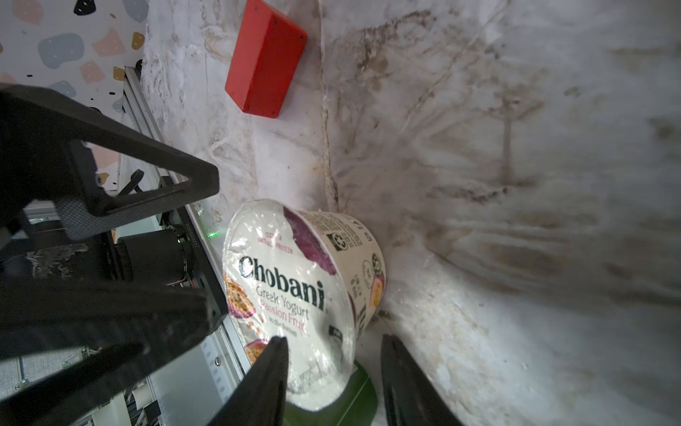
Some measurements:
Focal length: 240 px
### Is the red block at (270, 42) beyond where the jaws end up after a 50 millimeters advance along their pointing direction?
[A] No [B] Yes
[B] Yes

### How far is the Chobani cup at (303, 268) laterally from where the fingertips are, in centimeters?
Left: 1.4 centimeters.

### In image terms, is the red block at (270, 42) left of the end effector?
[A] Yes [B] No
[A] Yes

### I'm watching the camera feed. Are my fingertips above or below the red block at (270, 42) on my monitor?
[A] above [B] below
[B] below

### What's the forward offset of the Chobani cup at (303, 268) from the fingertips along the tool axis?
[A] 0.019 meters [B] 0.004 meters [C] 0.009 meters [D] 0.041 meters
[A] 0.019 meters

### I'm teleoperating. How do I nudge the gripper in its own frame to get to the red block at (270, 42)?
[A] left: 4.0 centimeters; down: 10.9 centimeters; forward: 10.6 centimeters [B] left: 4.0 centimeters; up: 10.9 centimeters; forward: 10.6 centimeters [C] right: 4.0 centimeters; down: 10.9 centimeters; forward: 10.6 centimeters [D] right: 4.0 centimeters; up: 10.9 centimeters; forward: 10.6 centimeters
[B] left: 4.0 centimeters; up: 10.9 centimeters; forward: 10.6 centimeters

